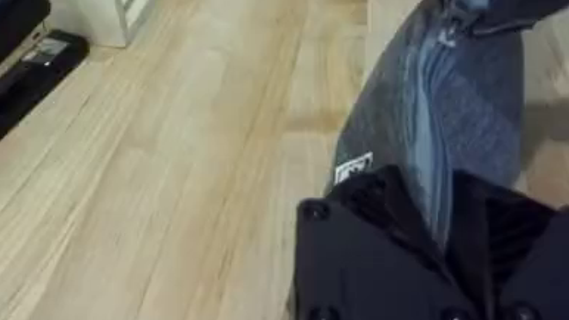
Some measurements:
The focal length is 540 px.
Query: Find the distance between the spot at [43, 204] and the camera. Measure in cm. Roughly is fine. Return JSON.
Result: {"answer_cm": 28}
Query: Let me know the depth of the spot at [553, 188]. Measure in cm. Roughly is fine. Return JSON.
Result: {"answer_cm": 29}
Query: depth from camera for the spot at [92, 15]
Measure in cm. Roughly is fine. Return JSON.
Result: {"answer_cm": 35}
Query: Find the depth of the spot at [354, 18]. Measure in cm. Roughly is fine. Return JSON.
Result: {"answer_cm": 40}
